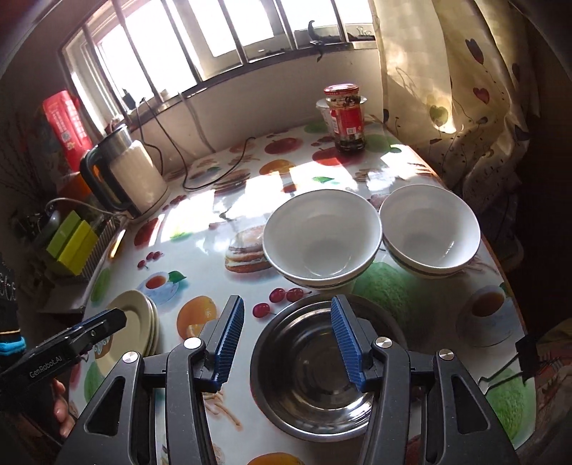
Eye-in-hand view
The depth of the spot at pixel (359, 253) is 20.7 cm.
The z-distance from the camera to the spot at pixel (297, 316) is 18.9 cm.
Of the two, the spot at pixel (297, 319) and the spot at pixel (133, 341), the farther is the spot at pixel (133, 341).
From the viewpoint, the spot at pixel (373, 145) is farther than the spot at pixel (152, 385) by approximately 33.8 cm.
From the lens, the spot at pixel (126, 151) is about 37.9 cm away.
